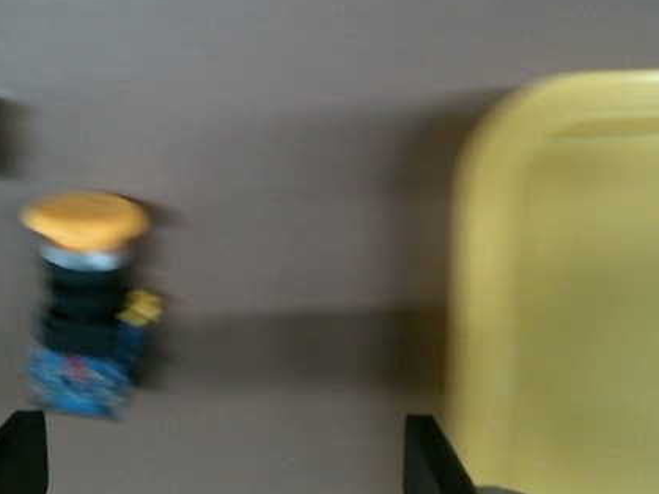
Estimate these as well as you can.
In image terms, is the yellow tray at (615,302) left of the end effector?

No.

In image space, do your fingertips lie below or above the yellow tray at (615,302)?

In the picture, the fingertips are below the yellow tray at (615,302).

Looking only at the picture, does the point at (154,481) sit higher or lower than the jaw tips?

In the picture, the point at (154,481) appears lower than the jaw tips.

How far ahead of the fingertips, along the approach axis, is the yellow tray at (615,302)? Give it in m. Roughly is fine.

About 0.06 m, forward only.

